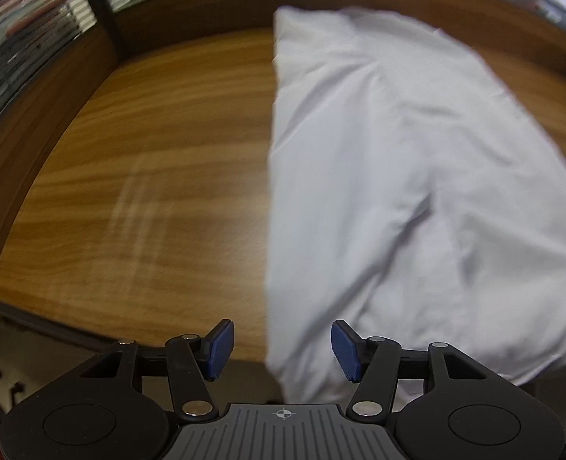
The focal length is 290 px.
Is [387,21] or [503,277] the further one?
[387,21]

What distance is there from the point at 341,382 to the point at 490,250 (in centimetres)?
15.1

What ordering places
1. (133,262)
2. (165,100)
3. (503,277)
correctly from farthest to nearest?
(165,100) > (133,262) > (503,277)

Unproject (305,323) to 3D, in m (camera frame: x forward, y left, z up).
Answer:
(0.175, -0.014, -0.059)

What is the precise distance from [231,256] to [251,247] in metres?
0.018

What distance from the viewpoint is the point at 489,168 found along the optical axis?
0.224m

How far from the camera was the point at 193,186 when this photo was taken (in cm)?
26.6

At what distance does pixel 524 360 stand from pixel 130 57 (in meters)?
0.848

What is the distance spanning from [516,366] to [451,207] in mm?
138

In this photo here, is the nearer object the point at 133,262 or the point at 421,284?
the point at 421,284

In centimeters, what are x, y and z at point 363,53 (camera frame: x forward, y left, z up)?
(34.5, -11.4, 25.6)

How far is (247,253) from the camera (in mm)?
221

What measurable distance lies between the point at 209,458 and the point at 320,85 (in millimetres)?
338

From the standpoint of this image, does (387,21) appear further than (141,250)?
Yes

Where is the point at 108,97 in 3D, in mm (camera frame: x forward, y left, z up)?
(426, 325, 253)

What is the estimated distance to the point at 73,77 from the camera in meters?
0.401

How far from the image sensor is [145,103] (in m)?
0.374

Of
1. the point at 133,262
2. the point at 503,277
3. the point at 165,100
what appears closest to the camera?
the point at 503,277

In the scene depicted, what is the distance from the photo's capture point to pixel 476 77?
30.8 cm

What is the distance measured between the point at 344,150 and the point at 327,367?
0.580 ft

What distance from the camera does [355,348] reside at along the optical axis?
9.7 cm

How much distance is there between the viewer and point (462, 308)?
0.161 m

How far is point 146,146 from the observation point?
1.033ft
